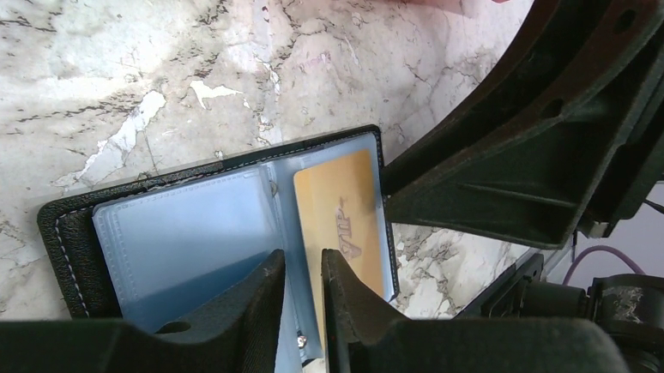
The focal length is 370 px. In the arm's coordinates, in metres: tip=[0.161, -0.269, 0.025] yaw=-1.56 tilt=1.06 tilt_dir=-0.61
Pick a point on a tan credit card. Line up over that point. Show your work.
Tan credit card: pixel (334, 184)
Where the gripper would land: (289, 253)
Error right in the picture ≈ 0.026 m
Error up in the picture ≈ 0.029 m
Picture right, in the arm's axes = (cos(yaw), sin(yaw)) = (cos(-1.56), sin(-1.56)) = (0.011, -1.000)
Picture up, in the arm's axes = (-sin(yaw), cos(yaw)) = (1.000, 0.011)
Move = error right × picture right + error up × picture up = 0.026 × (0.011, -1.000) + 0.029 × (1.000, 0.011) = (0.029, -0.026) m
Target = tip + move = (0.161, -0.269) + (0.029, -0.026) = (0.190, -0.295) m
Distance to move = √(0.029² + (-0.026)²) = 0.039 m
Lined up before moving (within 0.02 m)? 0.039 ≥ 0.02, so no
